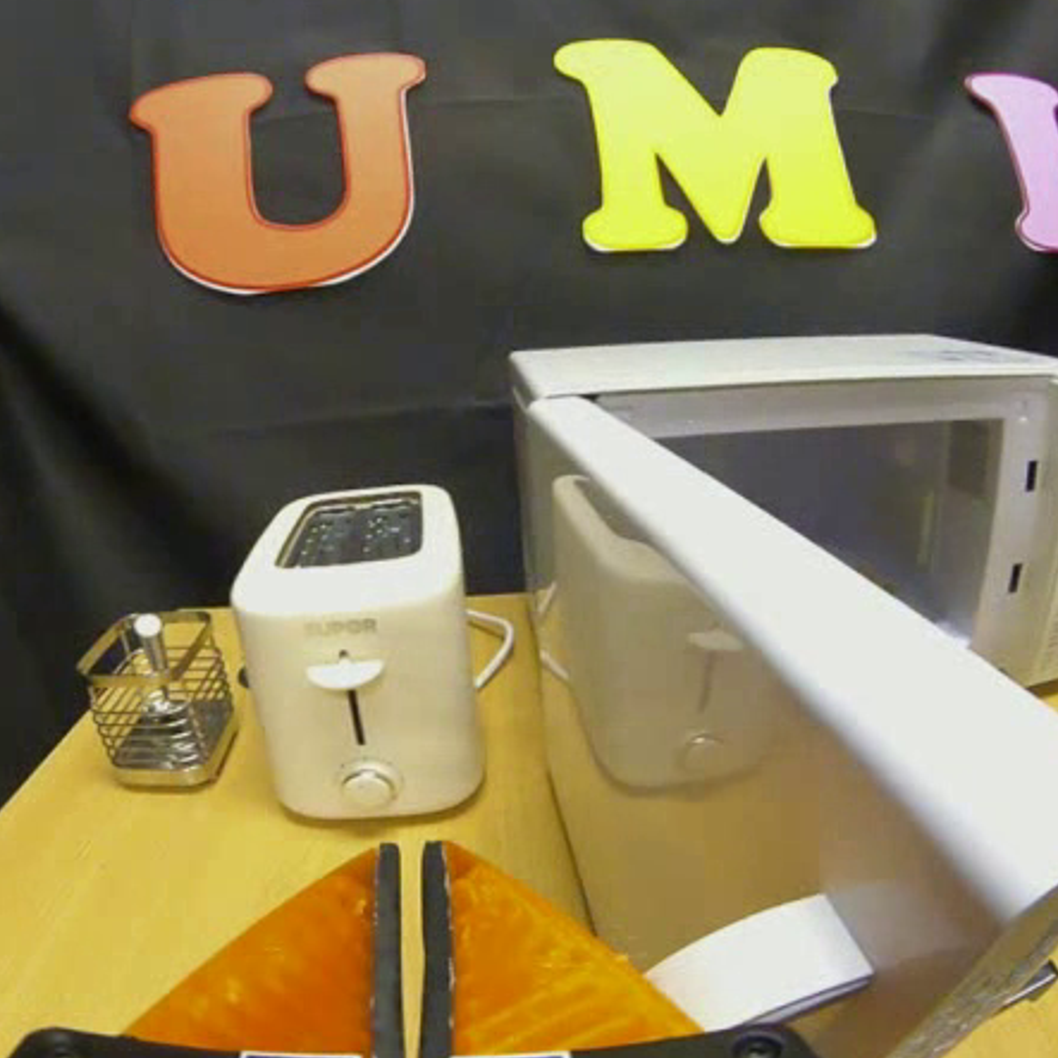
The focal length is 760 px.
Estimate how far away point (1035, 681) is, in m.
0.397
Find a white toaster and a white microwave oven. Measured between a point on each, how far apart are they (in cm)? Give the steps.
White toaster: at (354, 648), depth ≈ 35.8 cm
White microwave oven: at (963, 445), depth ≈ 41.0 cm
Gap in the image plane ≈ 40.5 cm
Depth gap = 41.0 - 35.8 = 5.2 cm
Total distance = √(gap in the image plane² + depth gap²) = √(40.5² + 5.2²) = 40.8 cm
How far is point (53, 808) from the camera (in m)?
0.406
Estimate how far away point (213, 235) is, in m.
0.690
